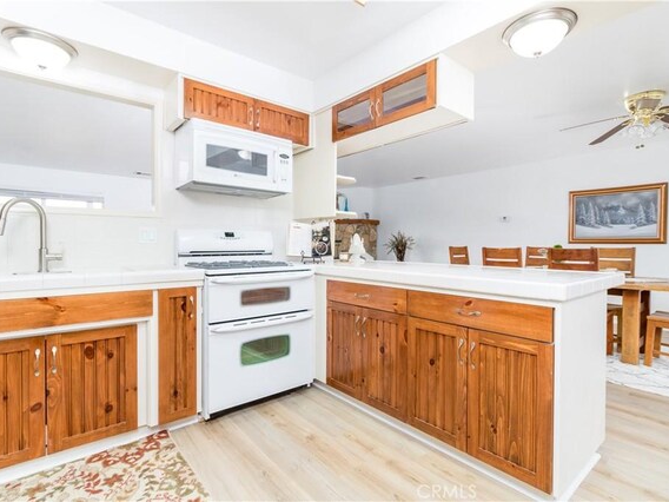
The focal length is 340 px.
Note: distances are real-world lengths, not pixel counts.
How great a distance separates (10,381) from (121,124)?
322 centimetres

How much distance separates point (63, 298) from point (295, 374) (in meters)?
1.41

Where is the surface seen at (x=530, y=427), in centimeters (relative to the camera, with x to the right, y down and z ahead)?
(80, 72, 140)

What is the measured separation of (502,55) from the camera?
1.94m

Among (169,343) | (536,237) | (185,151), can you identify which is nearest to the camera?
(169,343)

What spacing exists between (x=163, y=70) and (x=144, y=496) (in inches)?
90.5

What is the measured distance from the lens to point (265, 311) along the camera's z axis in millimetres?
2224

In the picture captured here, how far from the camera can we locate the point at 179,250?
2383 mm

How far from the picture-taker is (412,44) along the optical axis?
2.06 m

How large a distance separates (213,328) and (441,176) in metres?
5.90

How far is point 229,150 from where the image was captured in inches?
91.8

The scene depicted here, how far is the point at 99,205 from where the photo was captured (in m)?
6.97

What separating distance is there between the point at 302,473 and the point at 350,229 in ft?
20.9

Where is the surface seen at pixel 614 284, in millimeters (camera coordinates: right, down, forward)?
(1393, 167, 1706)

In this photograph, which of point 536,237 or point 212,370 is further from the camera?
point 536,237

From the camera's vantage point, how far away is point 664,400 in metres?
2.37

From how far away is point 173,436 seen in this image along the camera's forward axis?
1896mm

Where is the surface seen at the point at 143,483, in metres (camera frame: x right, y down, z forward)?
(-0.84, 1.03, 1.52)

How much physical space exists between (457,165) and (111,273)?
5475mm

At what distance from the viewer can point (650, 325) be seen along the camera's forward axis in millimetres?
3069

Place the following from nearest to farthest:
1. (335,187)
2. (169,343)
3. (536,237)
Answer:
1. (169,343)
2. (335,187)
3. (536,237)

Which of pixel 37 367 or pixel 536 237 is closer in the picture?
pixel 37 367

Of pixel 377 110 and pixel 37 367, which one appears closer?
pixel 37 367
